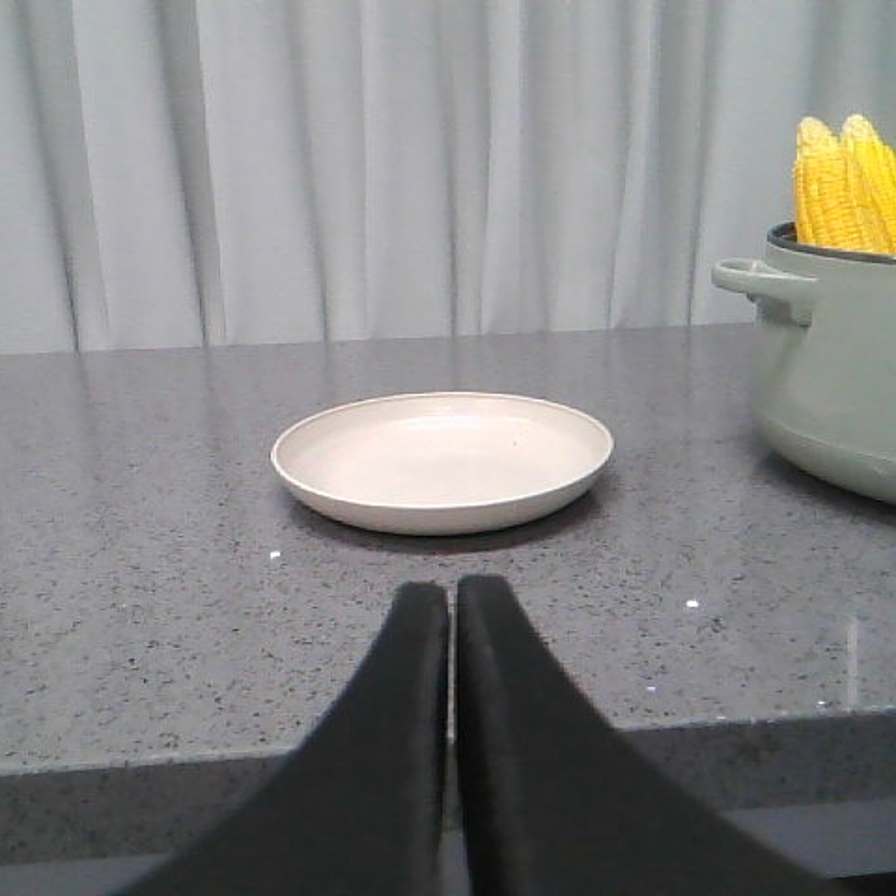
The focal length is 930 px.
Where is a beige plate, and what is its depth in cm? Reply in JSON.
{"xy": [428, 462], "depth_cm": 57.0}
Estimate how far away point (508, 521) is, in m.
0.466
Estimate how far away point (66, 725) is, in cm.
34.3
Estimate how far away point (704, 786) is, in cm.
34.0
